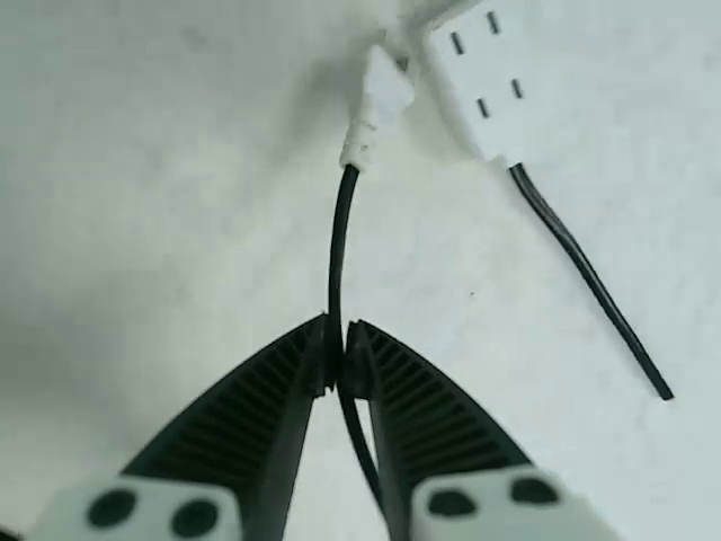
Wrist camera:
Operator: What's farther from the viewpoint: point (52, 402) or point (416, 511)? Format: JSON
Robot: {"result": "point (52, 402)"}
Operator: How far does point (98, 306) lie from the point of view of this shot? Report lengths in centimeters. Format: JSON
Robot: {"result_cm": 19.6}
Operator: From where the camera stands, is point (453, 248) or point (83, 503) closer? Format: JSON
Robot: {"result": "point (83, 503)"}
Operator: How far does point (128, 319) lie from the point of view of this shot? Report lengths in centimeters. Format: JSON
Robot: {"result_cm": 19.9}
